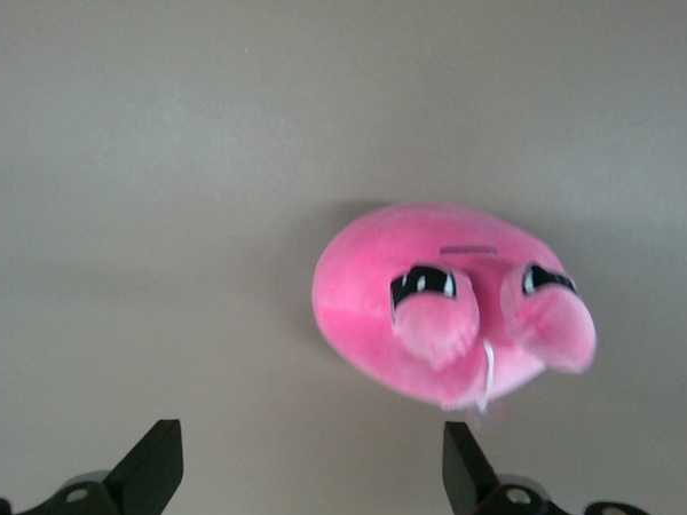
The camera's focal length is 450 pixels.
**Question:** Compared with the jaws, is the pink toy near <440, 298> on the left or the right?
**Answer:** right

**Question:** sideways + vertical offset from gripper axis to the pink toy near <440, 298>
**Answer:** right 6.5 centimetres / up 4.5 centimetres

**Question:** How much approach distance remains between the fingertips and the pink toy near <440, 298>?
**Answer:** 8.4 centimetres

